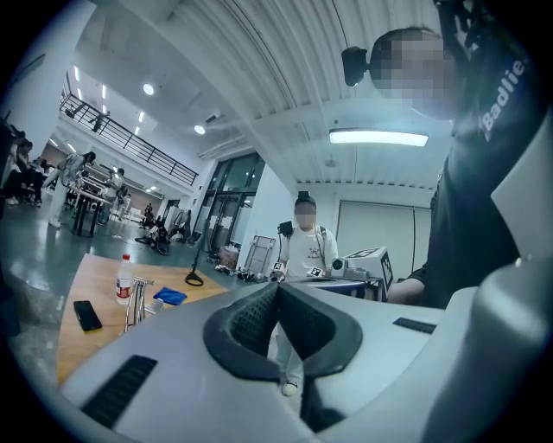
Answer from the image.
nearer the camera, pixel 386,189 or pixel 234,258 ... pixel 386,189
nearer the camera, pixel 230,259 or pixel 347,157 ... pixel 347,157
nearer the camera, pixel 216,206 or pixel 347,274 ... pixel 347,274
